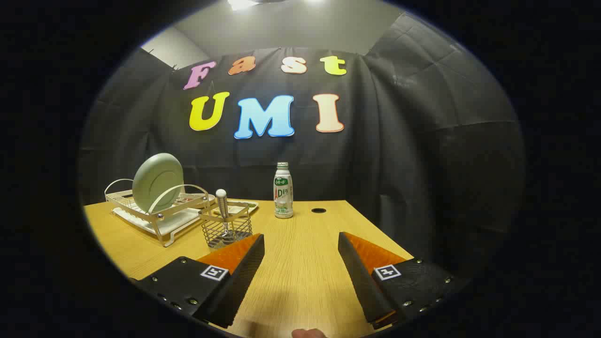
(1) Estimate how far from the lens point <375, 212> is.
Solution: That's 80.6 centimetres.
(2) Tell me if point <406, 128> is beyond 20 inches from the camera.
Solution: Yes.
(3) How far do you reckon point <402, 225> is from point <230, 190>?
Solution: The distance is about 93.6 centimetres.
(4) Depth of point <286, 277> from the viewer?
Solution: It's 18.1 centimetres away.
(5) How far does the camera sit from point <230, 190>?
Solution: 80.4 centimetres or so.
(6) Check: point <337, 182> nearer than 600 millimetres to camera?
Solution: No.
